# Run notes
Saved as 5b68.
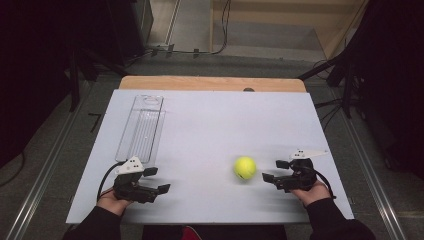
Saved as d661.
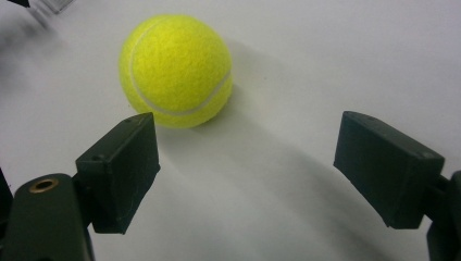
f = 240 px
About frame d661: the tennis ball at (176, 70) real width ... 58 millimeters
